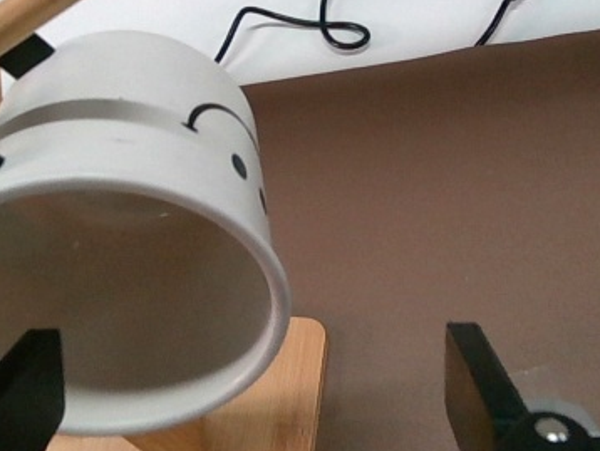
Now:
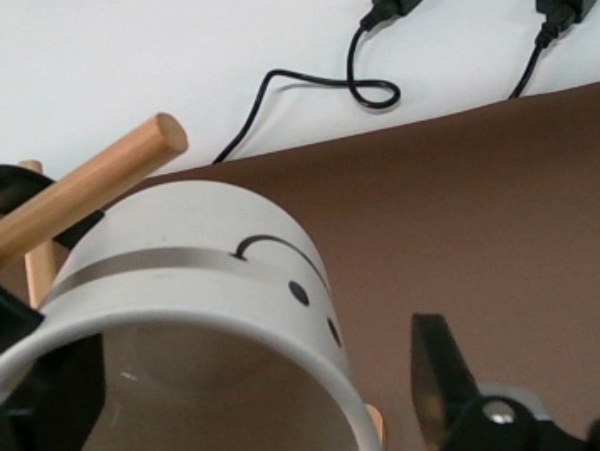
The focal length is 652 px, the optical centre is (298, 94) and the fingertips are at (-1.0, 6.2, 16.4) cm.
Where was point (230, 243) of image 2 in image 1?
[182, 110]
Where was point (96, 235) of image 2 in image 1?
[47, 74]
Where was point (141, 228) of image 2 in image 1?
[94, 76]
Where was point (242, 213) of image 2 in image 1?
[195, 79]
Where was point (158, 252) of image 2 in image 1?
[110, 104]
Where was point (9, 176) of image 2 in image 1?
out of view
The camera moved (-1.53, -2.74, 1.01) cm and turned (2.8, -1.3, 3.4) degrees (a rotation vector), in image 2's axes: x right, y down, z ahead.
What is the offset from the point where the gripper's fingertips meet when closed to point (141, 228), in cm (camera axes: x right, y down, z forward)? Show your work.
In image 1: (94, 76)
Lens distortion: small
With the camera's turn undone = (94, 76) rotated by (-2.8, 1.3, -3.4) degrees = (110, 119)
Parallax in y = 119 - 228 = -109 px
Pixels from centre = 119 - 94 = 25 px
Depth = (focal length * move down - pixels from centre * move ahead) / parallax = (652 * (-2.74) - 25 * 1.01) / (-109) = (-1786.48 - 25.25) / (-109) = -1811.73 / (-109) = 16.6 cm
Right of the camera = (x - centre x) * depth / focal length = (141 - 298) * 16.6 / 652 = -4.0 cm
Down from the camera = (y - centre y) * depth / focal length = (228 - 94) * 16.6 / 652 = 3.4 cm
From the fingertips = (right, down, depth) - fingertips = (-4.0, 3.4, 16.6) - (-1.0, 6.2, 16.4) = (-3.0, -2.8, 0.2) cm
If I closed now, would that point be between the fingertips? no
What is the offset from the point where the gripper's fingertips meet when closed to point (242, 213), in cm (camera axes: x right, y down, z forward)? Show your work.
In image 1: (195, 79)
Lens distortion: small
With the camera's turn undone = (195, 79) rotated by (-2.8, 1.3, -3.4) degrees = (210, 117)
Parallax in y = 117 - 213 = -96 px
Pixels from centre = 117 - 94 = 23 px
Depth = (focal length * move down - pixels from centre * move ahead) / parallax = (652 * (-2.74) - 23 * 1.01) / (-96) = (-1786.48 - 23.23) / (-96) = -1809.71 / (-96) = 18.9 cm
Right of the camera = (x - centre x) * depth / focal length = (242 - 298) * 18.9 / 652 = -1.6 cm
Down from the camera = (y - centre y) * depth / focal length = (213 - 94) * 18.9 / 652 = 3.4 cm
From the fingertips = (right, down, depth) - fingertips = (-1.6, 3.4, 18.9) - (-1.0, 6.2, 16.4) = (-0.6, -2.8, 2.5) cm
If I closed now, would that point be between the fingertips? no
